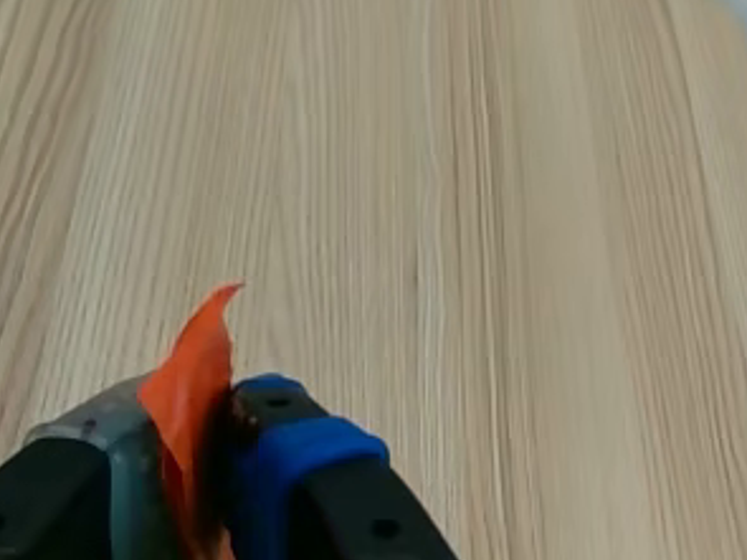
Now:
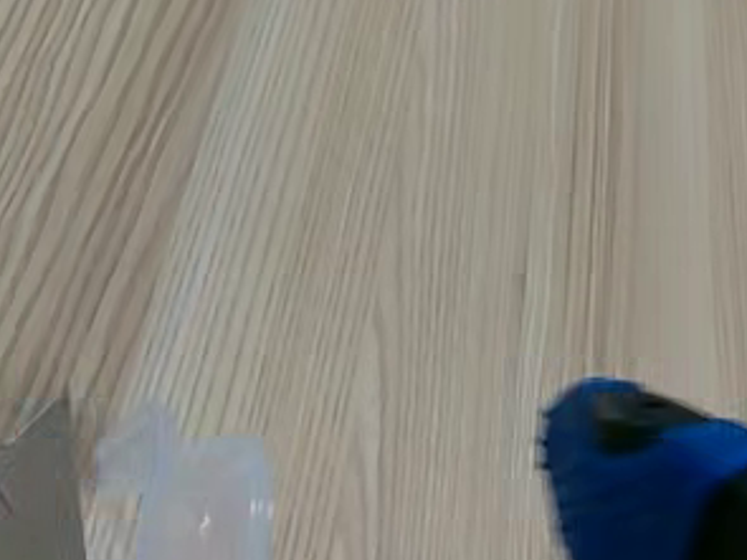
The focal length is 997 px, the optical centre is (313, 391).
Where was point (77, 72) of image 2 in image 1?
out of view
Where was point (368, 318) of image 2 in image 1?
[261, 340]
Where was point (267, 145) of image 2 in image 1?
[143, 192]
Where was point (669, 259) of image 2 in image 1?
[562, 241]
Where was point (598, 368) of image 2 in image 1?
[501, 356]
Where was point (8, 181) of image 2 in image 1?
out of view
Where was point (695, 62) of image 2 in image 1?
[568, 49]
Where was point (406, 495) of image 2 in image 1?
hidden
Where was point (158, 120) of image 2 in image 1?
[32, 183]
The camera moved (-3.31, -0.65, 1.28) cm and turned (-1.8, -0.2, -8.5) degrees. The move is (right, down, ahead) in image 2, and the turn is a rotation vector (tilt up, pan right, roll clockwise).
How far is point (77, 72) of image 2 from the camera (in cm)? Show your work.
Same point in image 1: out of view, so can't triangulate
Depth ≈ 32.5 cm
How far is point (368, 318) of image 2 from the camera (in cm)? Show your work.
Same point in image 1: (261, 340)
Lens distortion: small
Without the rotation = (261, 340) rotated by (1.8, 0.2, 8.5) degrees = (275, 302)
Shift in x = 275 - 368 = -93 px
Pixels from centre = 275 - 313 = -38 px
Depth = (focal length × move right - pixels from centre × move ahead) / shift = (997 × (-3.31) - (-38) × 1.28) / (-93) = (-3300.07 - (-48.64)) / (-93) = -3251.43 / (-93) = 35.0 cm
